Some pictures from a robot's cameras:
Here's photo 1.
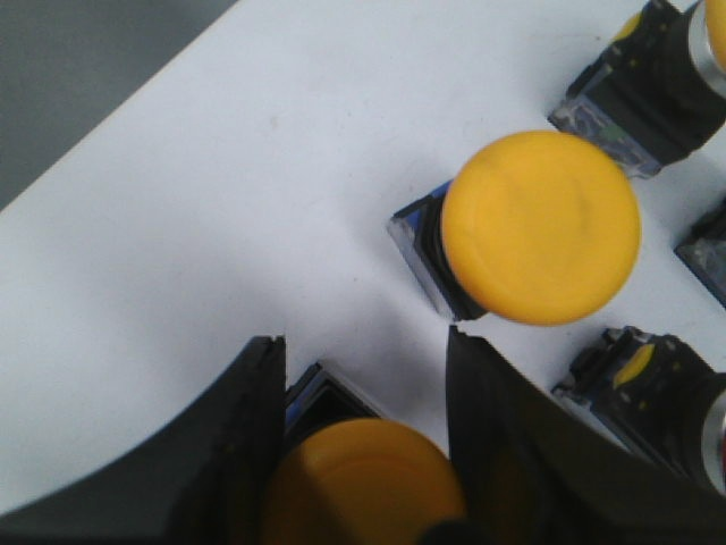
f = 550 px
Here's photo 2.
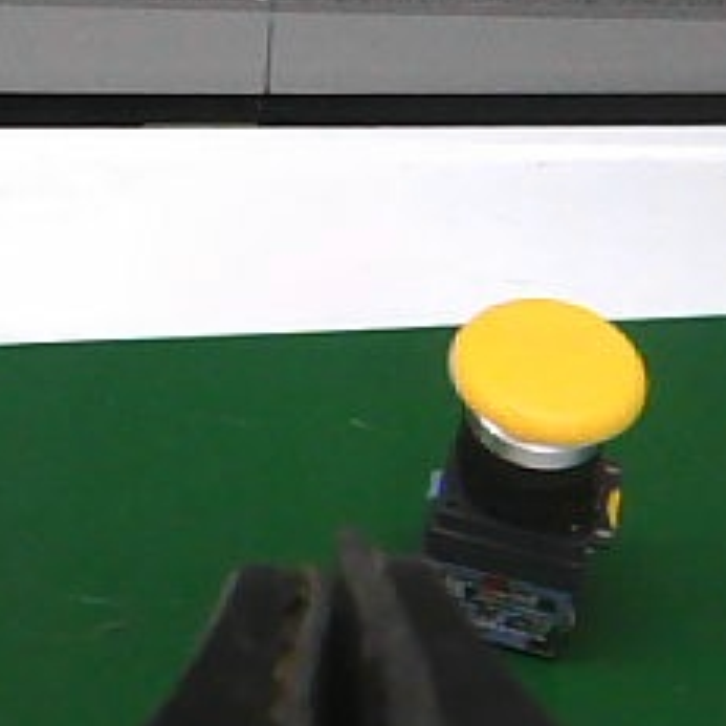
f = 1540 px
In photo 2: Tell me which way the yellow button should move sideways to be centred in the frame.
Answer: left
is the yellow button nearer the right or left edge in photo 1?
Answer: right
